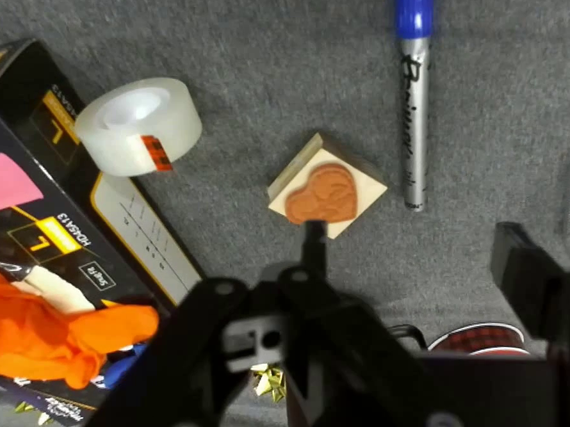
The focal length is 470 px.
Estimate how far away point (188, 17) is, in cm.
22.4
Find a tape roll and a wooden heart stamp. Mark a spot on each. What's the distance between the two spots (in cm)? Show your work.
Tape roll: pixel (139, 127), depth: about 20.9 cm
Wooden heart stamp: pixel (323, 201), depth: about 28.1 cm
Difference across the image: about 8.7 cm
Depth difference = 28.1 - 20.9 = 7.2 cm
Distance = sqrt(difference across the image^2 + depth difference^2) = sqrt(8.7^2 + 7.2^2) = 11.3 cm
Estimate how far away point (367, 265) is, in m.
0.359
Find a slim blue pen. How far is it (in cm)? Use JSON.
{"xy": [415, 38], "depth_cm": 23.1}
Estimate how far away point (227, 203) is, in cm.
30.2
